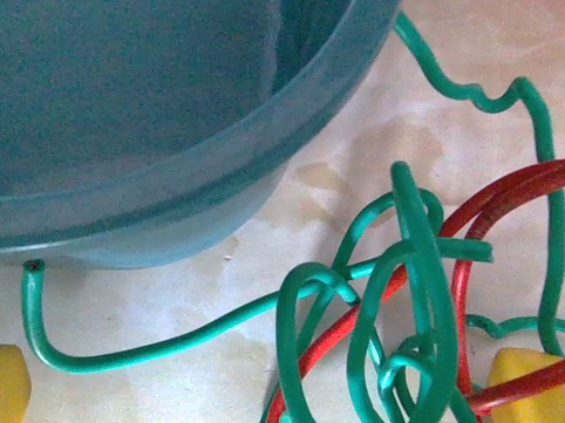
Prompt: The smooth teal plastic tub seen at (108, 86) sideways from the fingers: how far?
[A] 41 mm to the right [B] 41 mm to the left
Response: [B]

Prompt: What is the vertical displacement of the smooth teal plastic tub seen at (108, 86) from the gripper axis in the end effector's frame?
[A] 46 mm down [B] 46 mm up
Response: [B]

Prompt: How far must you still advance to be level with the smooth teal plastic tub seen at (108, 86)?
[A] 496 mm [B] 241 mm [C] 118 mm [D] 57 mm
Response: [D]

